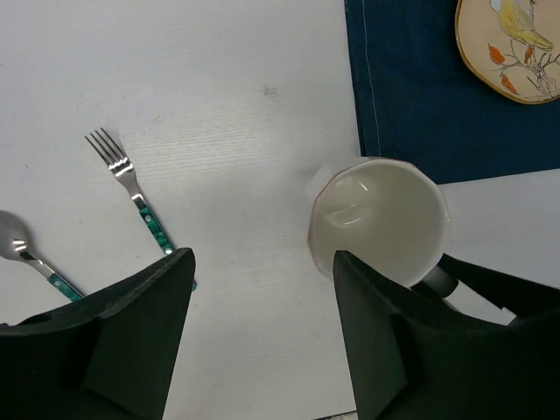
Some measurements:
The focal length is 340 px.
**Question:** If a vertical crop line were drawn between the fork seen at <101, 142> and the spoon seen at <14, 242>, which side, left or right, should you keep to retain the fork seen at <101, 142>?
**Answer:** right

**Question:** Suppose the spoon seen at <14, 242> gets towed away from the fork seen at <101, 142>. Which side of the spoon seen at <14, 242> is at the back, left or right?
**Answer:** right

